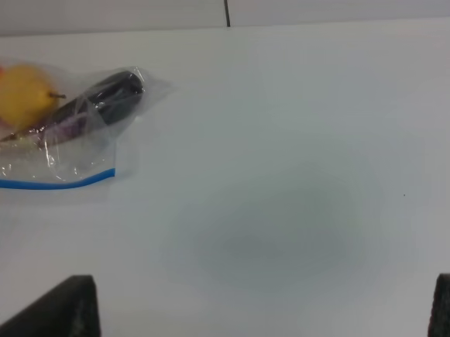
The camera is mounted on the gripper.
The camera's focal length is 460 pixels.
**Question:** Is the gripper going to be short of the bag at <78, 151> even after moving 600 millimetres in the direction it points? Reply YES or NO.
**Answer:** NO

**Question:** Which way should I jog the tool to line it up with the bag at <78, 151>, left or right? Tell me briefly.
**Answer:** Left, as far as I can tell.

